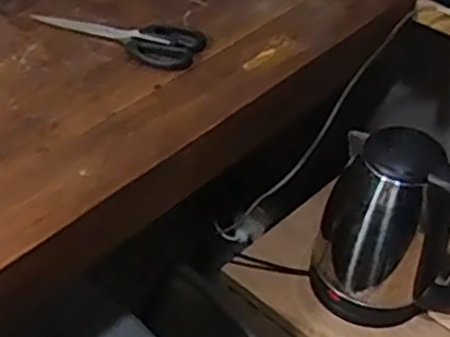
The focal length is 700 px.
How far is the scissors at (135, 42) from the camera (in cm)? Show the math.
Opposite edges: (36, 22), (205, 36)
Actual span parallel to the image plane ≈ 18.3 cm
Span in the image = sqrt((205 - 36)^2 + (36 - 22)^2) = 170 px
Distance from the camera = focal length * actual span / span in the image = 700 * 18.3 / 170 = 75.4 cm
